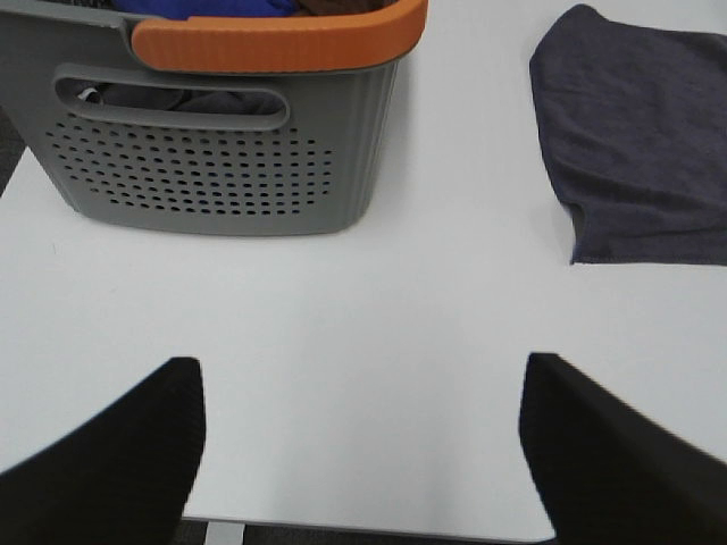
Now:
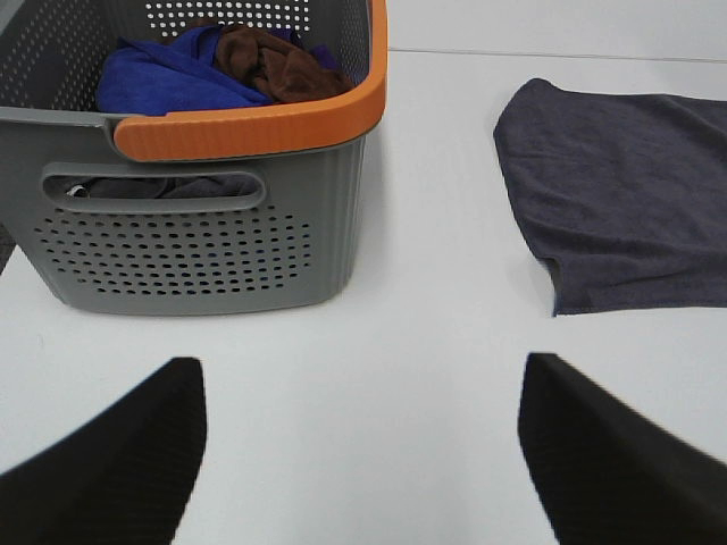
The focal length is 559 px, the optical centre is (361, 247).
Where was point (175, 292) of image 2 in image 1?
[189, 209]
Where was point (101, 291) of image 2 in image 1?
[114, 202]
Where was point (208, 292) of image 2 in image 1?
[222, 212]
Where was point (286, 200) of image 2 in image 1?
[310, 123]
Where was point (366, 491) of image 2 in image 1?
[369, 419]
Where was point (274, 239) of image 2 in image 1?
[294, 163]
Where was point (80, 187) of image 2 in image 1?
[92, 90]
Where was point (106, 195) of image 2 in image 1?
[120, 102]
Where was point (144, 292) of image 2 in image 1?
[158, 207]
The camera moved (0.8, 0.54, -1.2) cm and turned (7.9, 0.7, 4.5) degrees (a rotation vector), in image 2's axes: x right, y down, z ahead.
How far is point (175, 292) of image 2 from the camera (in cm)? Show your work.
Match in image 1: (189, 209)
Lens distortion: small
Without the rotation = (189, 209) rotated by (-7.9, -0.7, -4.5) degrees = (182, 300)
Shift in y = 300 − 292 = 8 px, too small to triangulate
Depth by eye ≈ 40.1 cm
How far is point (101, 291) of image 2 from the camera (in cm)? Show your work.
Match in image 1: (114, 202)
Lens distortion: small
Without the rotation = (114, 202) rotated by (-7.9, -0.7, -4.5) degrees = (106, 299)
Shift in y = 299 − 291 = 8 px, too small to triangulate
Depth by eye ≈ 39.9 cm
